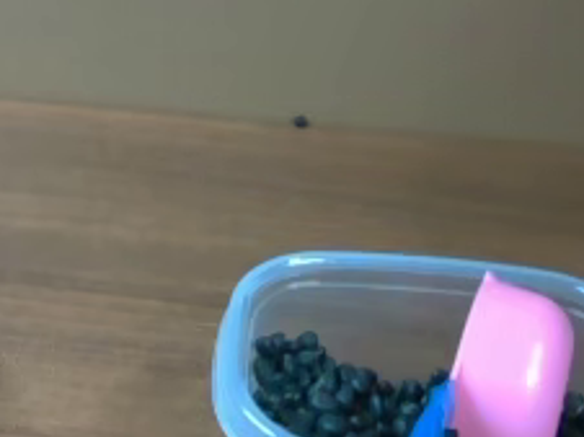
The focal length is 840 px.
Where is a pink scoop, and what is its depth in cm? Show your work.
Pixel: (510, 373)
Endpoints: (456, 366), (565, 389)
Span in the image = sqrt((565 - 456)^2 + (389 - 366)^2) = 111 px
Real span ≈ 3.6 cm
Depth = focal length * real span / span in the image = 840 * 3.6 / 111 = 27.2 cm
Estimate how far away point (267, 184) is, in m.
0.548
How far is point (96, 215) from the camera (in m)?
0.496
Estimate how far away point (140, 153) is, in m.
0.574
